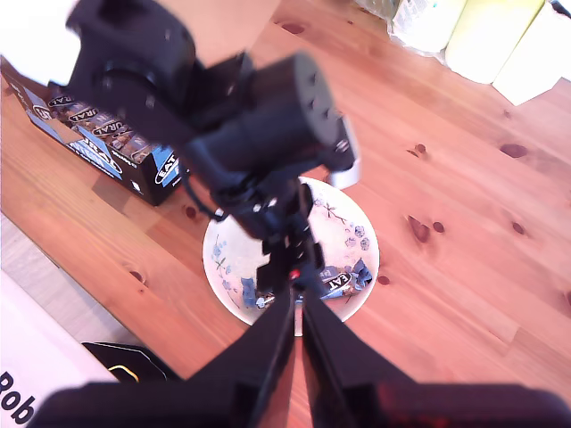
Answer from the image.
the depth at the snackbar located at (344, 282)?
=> About 0.423m.
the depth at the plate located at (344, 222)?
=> About 0.494m.
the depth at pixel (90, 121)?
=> About 0.491m.
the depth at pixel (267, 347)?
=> About 0.091m.
